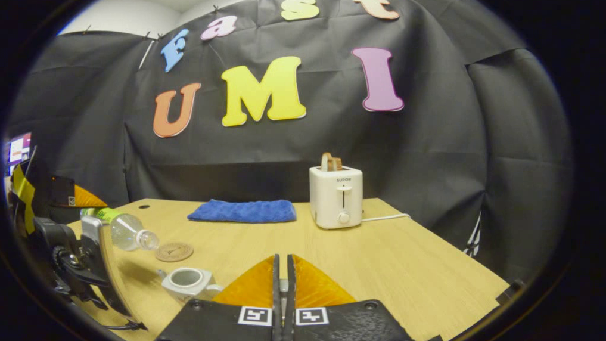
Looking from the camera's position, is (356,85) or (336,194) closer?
(336,194)

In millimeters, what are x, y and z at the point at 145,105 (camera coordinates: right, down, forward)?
(-895, -439, 747)

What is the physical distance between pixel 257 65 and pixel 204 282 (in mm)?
850

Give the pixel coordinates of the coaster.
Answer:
(174,251)

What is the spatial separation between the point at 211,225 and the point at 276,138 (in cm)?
41.6

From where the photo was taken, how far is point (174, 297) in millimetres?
135

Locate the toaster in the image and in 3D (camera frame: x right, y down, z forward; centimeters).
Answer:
[336,196], at (8.4, 7.1, 45.4)

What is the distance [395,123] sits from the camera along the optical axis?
602 millimetres

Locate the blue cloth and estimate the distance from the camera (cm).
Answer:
(243, 211), 57.8 cm

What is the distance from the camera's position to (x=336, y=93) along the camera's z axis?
0.633 metres

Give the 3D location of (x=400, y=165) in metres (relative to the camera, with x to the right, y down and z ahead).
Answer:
(0.357, -0.022, 0.632)

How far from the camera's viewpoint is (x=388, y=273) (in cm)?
24.7

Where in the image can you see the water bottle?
(125, 228)

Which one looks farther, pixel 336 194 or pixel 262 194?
pixel 262 194

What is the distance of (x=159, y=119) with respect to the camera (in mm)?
746

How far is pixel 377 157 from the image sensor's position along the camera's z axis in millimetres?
648

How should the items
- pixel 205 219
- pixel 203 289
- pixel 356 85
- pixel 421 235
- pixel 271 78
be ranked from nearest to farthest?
1. pixel 203 289
2. pixel 421 235
3. pixel 205 219
4. pixel 356 85
5. pixel 271 78

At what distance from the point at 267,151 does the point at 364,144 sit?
14.10 inches

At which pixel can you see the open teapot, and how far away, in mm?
(186,281), 170 mm

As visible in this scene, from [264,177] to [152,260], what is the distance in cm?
51.8

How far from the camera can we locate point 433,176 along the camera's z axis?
586 mm

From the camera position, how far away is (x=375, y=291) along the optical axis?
20.7 cm
